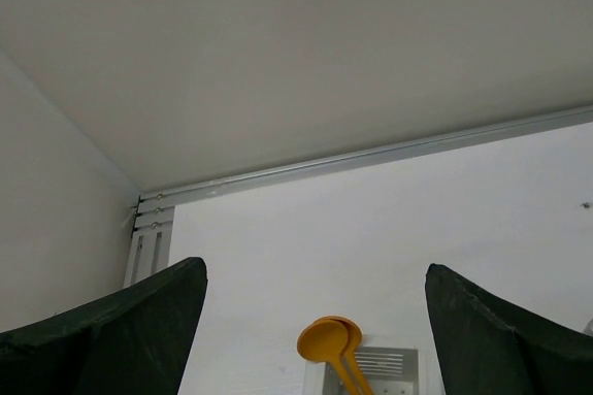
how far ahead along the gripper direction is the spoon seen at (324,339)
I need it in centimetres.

about 5.0 cm

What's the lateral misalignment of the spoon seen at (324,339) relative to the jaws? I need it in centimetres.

0.1 cm to the right

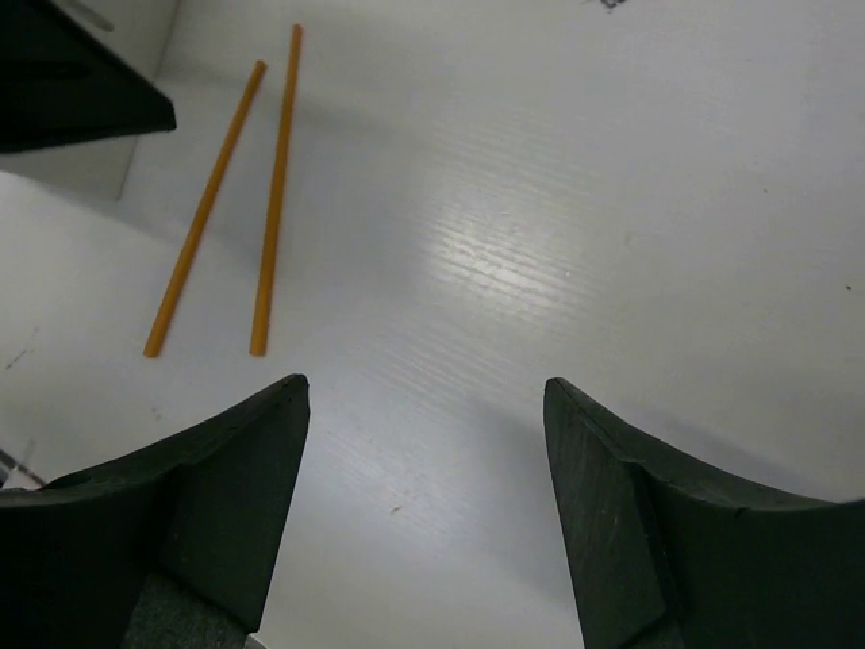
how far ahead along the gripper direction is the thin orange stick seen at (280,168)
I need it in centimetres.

about 17.6 cm

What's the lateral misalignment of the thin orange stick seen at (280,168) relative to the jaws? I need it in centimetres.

8.8 cm to the left

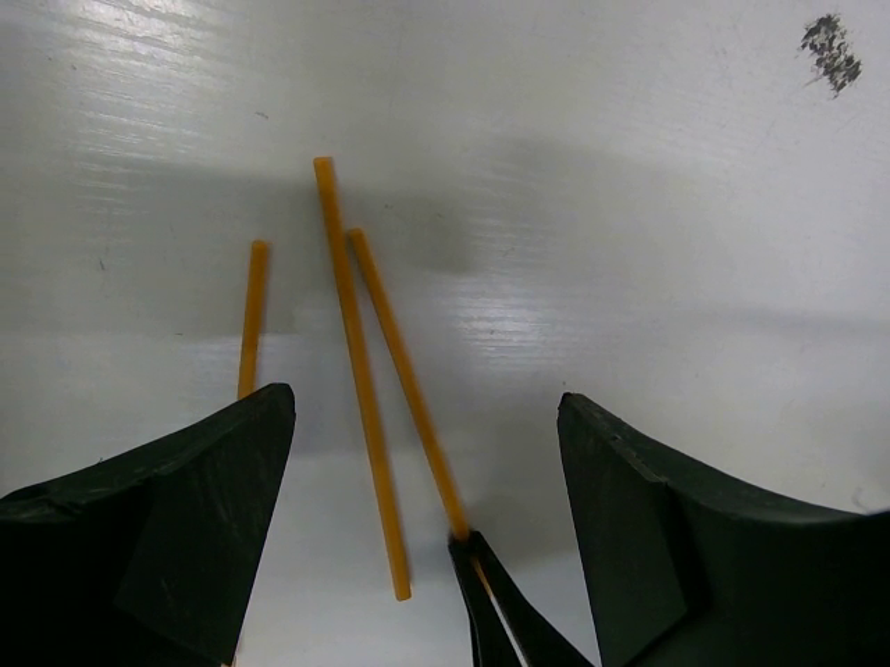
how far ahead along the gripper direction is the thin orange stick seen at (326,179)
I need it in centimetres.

about 4.5 cm

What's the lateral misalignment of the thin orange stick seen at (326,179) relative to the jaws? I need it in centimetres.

2.7 cm to the left

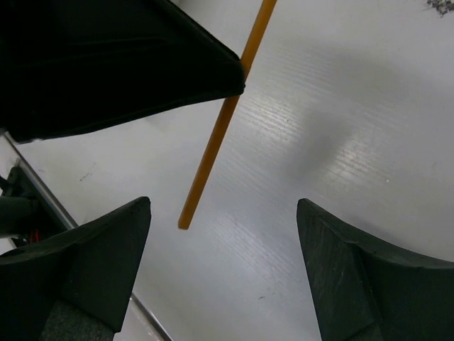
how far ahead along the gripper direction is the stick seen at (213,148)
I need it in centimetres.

about 1.6 cm

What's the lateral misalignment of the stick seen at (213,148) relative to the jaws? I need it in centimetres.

0.4 cm to the left

